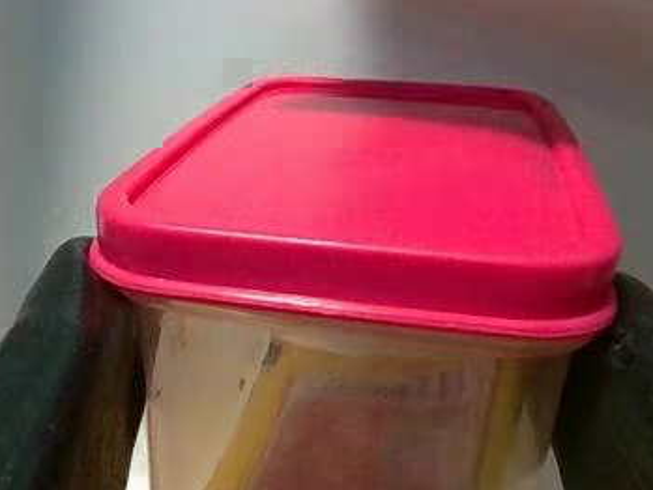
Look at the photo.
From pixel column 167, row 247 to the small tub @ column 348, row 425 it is 0.03 m.
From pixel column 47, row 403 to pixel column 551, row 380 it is 0.05 m.
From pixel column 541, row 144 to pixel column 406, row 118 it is 0.02 m.
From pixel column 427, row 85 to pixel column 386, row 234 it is 0.06 m.
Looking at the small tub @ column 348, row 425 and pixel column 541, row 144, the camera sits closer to the small tub @ column 348, row 425.
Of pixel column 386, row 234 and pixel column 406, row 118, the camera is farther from pixel column 406, row 118.
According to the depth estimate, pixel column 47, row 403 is 0.06 m from the camera.
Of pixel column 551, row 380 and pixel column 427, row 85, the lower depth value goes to pixel column 551, row 380.
